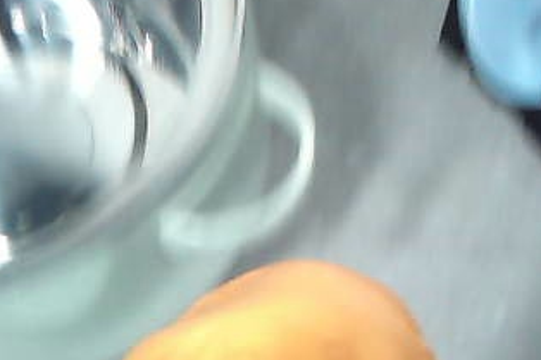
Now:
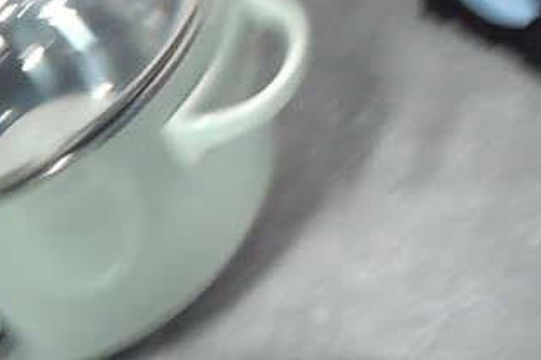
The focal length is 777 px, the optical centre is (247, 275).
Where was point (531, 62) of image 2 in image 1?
[531, 127]
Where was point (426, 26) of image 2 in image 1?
[440, 61]
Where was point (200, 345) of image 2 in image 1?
out of view
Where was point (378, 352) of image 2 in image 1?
out of view
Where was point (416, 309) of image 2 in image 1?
out of view
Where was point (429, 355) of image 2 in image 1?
out of view
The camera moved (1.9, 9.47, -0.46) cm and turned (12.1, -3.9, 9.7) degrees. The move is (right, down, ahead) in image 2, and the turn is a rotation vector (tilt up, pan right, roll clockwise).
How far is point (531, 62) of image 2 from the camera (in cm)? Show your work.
Same point in image 1: (531, 127)
Lens distortion: small
Without the rotation = (531, 127) rotated by (-12.1, 3.9, -9.7) degrees = (569, 240)
Parallax in y = 240 - 62 = 178 px
Pixels from centre = 240 - 275 = -35 px
Depth = (focal length * move down - pixels from centre * move ahead) / parallax = (777 * 9.47 - (-35) * (-0.46)) / 178 = (7358.19 - 16.1) / 178 = 7342.09 / 178 = 41.2 cm
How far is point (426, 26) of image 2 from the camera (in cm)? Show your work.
Same point in image 1: (440, 61)
Lens distortion: small
Without the rotation = (440, 61) rotated by (-12.1, 3.9, -9.7) degrees = (464, 194)
Parallax in y = 194 - 26 = 168 px
Pixels from centre = 194 - 275 = -81 px
Depth = (focal length * move down - pixels from centre * move ahead) / parallax = (777 * 9.47 - (-81) * (-0.46)) / 168 = (7358.19 - 37.26) / 168 = 7320.93 / 168 = 43.6 cm
